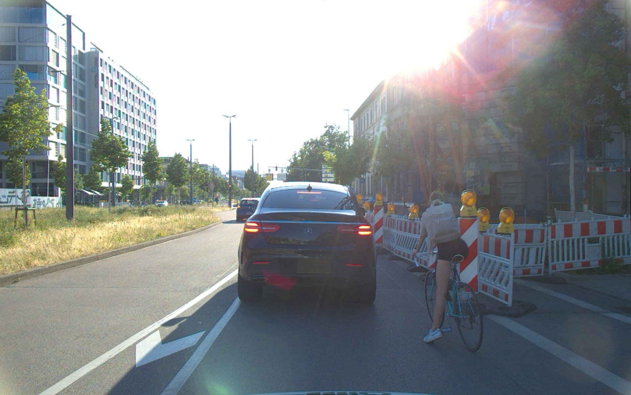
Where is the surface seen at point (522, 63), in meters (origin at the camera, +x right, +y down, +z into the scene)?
(4.51, -2.78, 11.87)

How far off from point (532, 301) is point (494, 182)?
8941mm

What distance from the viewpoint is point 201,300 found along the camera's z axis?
792 cm

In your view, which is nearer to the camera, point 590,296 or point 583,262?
point 590,296

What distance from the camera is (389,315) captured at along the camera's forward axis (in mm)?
7202

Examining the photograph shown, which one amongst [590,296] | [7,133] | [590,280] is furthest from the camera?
[7,133]

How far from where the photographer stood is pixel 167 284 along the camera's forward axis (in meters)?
9.22

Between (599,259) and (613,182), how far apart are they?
23.7 feet

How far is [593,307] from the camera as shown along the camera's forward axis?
7822mm

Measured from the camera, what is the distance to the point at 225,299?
7.98 meters

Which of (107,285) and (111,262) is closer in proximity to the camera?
(107,285)

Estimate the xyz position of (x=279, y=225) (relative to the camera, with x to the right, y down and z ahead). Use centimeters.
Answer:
(-53, 39, 688)

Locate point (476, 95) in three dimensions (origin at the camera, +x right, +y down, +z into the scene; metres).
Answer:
(5.03, -3.04, 17.18)

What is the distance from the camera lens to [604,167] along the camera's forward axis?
1516 cm

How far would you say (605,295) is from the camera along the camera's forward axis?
8.90 m

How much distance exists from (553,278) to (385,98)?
4389cm

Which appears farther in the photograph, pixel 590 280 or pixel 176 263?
pixel 176 263

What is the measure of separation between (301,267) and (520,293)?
4.11 m

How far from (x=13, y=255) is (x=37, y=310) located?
17.8 feet

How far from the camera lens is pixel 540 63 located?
12.2 meters

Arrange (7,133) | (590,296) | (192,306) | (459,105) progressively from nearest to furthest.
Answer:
(192,306) < (590,296) < (459,105) < (7,133)

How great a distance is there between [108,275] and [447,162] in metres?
10.9

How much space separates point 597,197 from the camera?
18.4m
